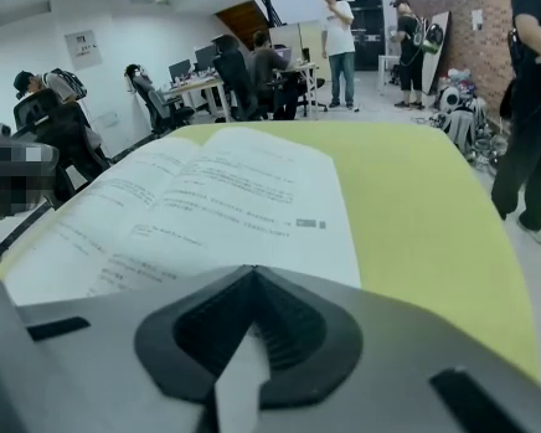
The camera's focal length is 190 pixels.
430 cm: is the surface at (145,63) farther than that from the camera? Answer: no
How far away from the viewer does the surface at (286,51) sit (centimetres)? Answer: around 169.6 cm
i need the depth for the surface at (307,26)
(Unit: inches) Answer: around 135.9 in
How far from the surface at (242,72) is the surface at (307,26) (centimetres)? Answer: around 457.0 cm
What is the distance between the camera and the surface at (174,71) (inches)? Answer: around 101.6 in
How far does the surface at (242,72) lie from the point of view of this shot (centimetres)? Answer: around 129.0 cm
